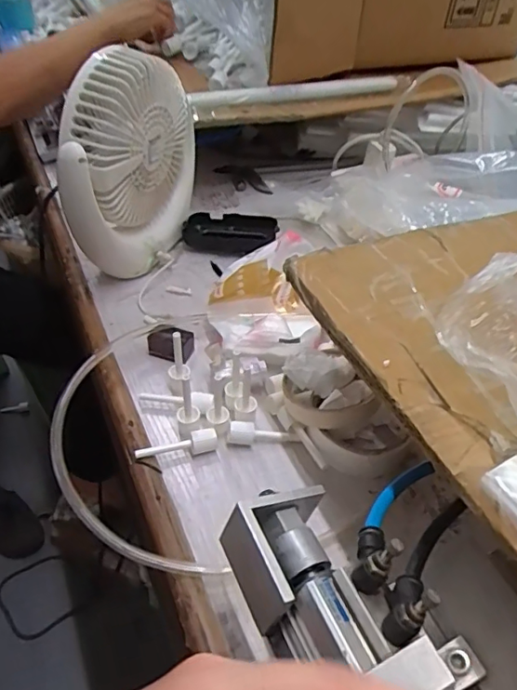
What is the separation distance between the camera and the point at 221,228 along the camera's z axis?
66.5 centimetres

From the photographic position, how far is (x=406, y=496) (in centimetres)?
41.8

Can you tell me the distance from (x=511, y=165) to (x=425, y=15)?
0.30 metres

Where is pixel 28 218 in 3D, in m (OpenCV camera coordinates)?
(-0.442, -0.242, 1.034)

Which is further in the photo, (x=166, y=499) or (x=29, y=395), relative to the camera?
(x=29, y=395)

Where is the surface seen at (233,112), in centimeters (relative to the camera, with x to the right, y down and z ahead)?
(-3.0, -28.2, 65.2)

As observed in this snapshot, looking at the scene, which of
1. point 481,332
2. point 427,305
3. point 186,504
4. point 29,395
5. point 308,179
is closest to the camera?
point 481,332

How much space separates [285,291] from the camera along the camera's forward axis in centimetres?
55.1

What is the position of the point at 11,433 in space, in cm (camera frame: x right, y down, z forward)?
(-61.6, 22.2, 134.6)

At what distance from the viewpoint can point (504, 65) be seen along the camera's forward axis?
867 millimetres

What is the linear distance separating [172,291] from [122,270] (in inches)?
2.39

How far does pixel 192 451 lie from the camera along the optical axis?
0.43 m

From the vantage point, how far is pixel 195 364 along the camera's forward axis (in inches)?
20.28

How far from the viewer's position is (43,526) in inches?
43.59

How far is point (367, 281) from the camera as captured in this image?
0.38 metres

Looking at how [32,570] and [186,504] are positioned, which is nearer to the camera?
[186,504]

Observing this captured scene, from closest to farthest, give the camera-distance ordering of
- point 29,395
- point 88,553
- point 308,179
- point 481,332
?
point 481,332, point 308,179, point 88,553, point 29,395

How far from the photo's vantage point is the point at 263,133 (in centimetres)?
83.8

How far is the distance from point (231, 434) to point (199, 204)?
1.320 feet

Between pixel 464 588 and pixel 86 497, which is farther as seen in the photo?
pixel 86 497

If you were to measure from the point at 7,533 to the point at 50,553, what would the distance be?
0.10m

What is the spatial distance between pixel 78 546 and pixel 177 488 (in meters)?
0.79

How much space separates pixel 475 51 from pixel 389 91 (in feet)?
0.68
